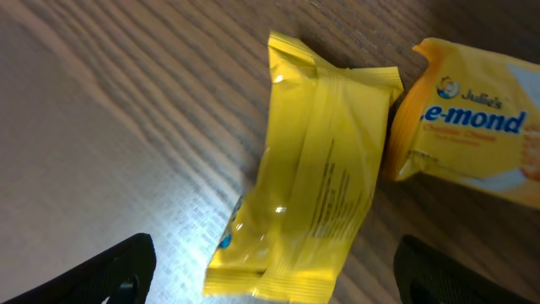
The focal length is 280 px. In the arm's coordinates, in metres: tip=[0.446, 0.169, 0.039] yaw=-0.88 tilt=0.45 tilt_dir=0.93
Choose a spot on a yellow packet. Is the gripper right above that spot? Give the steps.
Yellow packet: at (278, 260)
Spot straight below the gripper: (274, 234)
Error right in the picture ~ 0.002 m
Error up in the picture ~ -0.012 m
Picture right, in the arm's axes = (cos(yaw), sin(yaw)) = (cos(-0.88), sin(-0.88)) = (0.637, -0.771)
Picture up, in the arm's axes = (-sin(yaw), cos(yaw)) = (0.771, 0.637)
Move = error right * picture right + error up * picture up = 0.002 * (0.637, -0.771) + (-0.012) * (0.771, 0.637) = (-0.008, -0.009) m
Goal = tip + move = (0.446, 0.169) + (-0.008, -0.009) = (0.438, 0.160) m
Length of the move = sqrt((-0.008)**2 + (-0.009)**2) = 0.012 m
Lined up (within 0.02 m)? 0.012 < 0.02, so yes
